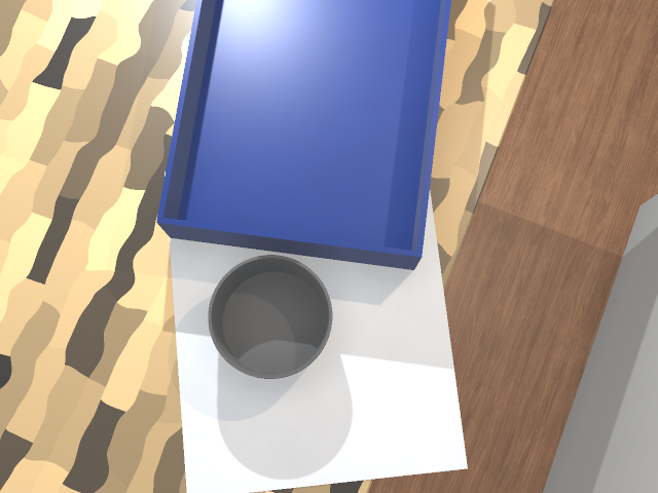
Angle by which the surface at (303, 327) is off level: 0 degrees
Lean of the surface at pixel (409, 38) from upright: 90 degrees
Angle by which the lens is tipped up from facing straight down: 11 degrees
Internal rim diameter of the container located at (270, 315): 12.8cm
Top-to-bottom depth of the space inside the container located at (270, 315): 6.1cm
